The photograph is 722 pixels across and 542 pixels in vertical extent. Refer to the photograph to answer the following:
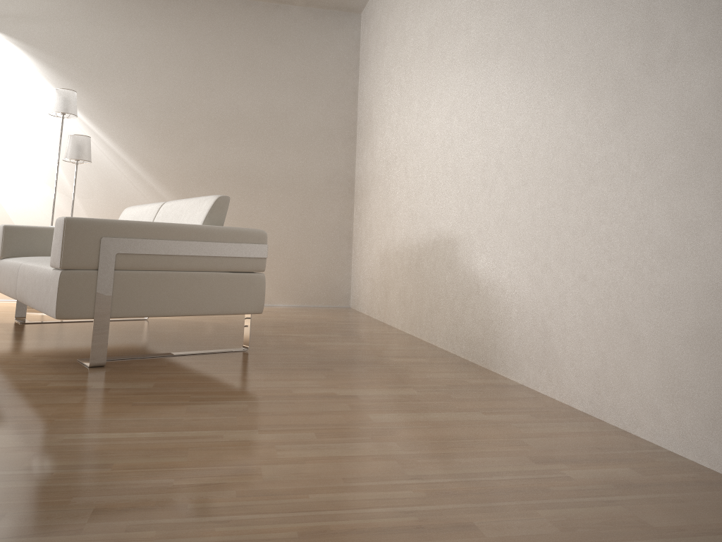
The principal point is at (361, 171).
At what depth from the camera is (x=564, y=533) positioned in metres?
1.08

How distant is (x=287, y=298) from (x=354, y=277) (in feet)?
2.06

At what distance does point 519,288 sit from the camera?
8.02 feet

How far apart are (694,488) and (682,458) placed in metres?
0.22

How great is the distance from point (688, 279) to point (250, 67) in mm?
4701

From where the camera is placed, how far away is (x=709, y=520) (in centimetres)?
116

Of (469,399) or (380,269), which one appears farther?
(380,269)

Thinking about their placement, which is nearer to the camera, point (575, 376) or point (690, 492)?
point (690, 492)

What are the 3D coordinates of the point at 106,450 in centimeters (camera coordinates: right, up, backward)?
(-59, -64, -143)

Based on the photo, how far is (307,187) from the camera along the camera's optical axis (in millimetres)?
5680

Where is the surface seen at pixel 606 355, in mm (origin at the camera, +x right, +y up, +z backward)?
(744, -556, -1875)

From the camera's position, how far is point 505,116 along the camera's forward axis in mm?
2679

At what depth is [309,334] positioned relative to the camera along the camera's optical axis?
3.65m

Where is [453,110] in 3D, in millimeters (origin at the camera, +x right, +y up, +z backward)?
(497, 330, -3310)

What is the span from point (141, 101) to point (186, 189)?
88cm

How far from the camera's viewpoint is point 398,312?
161 inches

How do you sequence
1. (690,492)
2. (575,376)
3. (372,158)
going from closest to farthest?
(690,492) → (575,376) → (372,158)

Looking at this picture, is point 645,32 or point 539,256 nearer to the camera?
point 645,32

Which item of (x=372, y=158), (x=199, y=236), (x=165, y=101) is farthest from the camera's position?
(x=165, y=101)

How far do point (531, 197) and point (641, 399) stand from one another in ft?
2.87

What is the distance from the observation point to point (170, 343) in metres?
3.10

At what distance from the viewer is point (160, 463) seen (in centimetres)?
136

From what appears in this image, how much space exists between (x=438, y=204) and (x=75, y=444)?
2.33 metres
